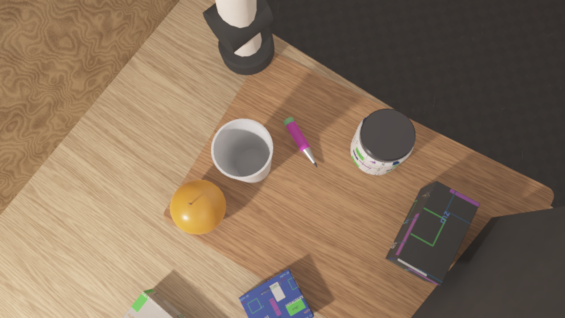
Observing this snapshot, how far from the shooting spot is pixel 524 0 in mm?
1567

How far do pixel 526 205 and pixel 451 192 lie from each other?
6.35 inches

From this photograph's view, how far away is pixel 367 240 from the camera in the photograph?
1.969 feet

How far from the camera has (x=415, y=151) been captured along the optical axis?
62.7cm

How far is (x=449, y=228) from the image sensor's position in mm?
521

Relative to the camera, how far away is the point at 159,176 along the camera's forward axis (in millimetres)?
645

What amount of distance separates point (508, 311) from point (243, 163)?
41.2 centimetres

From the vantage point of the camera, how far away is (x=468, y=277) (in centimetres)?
50.6

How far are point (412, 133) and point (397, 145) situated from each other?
0.028 metres

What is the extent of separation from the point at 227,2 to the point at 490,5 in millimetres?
1492

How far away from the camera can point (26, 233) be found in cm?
63.7

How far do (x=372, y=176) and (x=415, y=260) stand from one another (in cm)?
15.5

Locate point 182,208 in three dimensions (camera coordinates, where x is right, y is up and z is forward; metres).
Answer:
(-0.144, -0.071, 0.552)

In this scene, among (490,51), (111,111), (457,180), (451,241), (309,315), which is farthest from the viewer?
(490,51)

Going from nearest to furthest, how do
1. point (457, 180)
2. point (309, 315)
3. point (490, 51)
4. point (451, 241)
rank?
point (451, 241) < point (309, 315) < point (457, 180) < point (490, 51)

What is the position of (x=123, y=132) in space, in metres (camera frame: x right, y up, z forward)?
(-0.276, 0.047, 0.666)

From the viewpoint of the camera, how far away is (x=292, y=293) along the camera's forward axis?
1.850 ft

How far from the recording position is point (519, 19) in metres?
1.549

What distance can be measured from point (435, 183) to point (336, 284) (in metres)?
0.212

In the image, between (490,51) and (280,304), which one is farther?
(490,51)

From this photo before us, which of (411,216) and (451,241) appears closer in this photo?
(451,241)

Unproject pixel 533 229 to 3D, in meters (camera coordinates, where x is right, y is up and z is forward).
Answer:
(0.295, -0.083, 0.451)
